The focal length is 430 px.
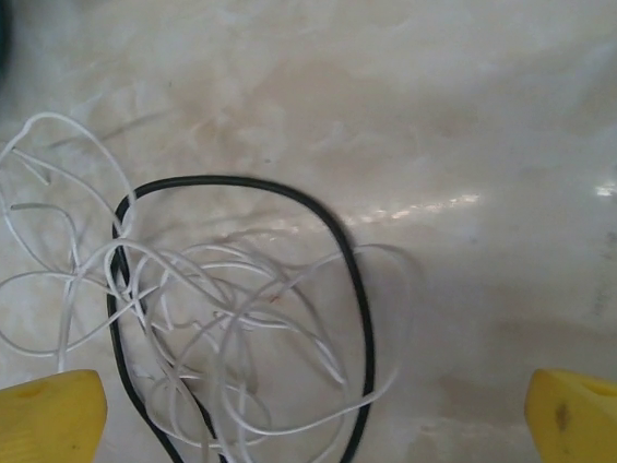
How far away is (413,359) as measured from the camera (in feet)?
0.418

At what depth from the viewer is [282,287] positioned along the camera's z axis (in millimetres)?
143

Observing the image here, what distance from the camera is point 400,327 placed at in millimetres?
128

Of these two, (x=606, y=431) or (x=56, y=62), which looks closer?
(x=606, y=431)

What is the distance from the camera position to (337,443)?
14.1 cm

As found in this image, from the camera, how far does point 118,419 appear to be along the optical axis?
7.31 inches

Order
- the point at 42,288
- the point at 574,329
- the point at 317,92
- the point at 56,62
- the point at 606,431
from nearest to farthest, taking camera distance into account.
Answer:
the point at 606,431 → the point at 574,329 → the point at 317,92 → the point at 56,62 → the point at 42,288

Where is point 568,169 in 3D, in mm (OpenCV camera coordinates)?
(65, -15, 105)

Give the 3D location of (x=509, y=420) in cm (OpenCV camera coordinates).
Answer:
(5.6, 5.3, 11.8)

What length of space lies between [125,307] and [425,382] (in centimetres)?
12.0

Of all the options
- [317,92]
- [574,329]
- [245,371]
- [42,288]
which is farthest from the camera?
[42,288]

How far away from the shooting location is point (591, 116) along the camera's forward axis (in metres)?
0.102

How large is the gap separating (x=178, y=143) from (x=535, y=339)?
0.427 ft

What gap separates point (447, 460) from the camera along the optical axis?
0.126 m

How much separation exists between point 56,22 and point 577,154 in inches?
7.66

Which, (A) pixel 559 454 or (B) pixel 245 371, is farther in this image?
(B) pixel 245 371

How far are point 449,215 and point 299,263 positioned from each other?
49mm

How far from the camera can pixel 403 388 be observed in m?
0.130

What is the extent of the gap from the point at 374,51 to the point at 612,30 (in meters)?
0.058

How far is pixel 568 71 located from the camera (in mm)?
103

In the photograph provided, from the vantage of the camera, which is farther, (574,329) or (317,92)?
(317,92)

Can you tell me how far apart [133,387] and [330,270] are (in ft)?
0.345

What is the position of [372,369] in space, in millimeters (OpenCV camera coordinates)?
(20, 43, 132)
